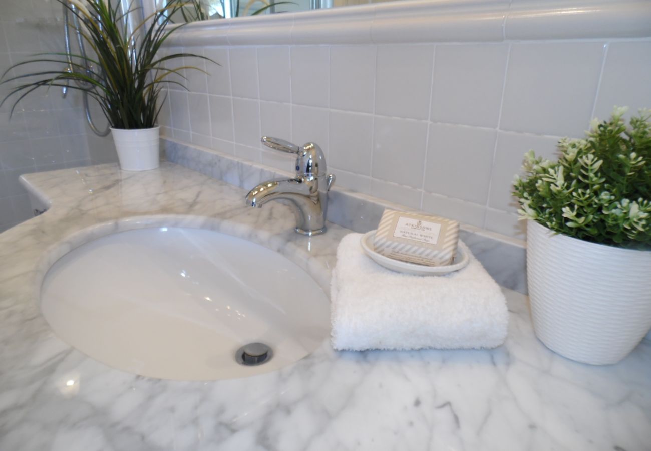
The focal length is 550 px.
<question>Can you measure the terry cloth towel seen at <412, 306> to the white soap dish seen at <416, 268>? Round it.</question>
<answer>6 cm</answer>
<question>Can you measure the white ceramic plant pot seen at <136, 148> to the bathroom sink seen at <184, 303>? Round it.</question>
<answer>42 cm</answer>
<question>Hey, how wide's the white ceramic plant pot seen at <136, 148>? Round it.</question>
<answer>12 cm</answer>
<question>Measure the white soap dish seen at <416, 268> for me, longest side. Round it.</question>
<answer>11 cm</answer>
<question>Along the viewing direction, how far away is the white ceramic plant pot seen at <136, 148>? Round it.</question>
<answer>110 cm</answer>
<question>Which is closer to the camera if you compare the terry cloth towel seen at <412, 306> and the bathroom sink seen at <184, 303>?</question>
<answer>The terry cloth towel</answer>
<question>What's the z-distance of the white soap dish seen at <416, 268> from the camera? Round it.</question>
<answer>60 cm</answer>
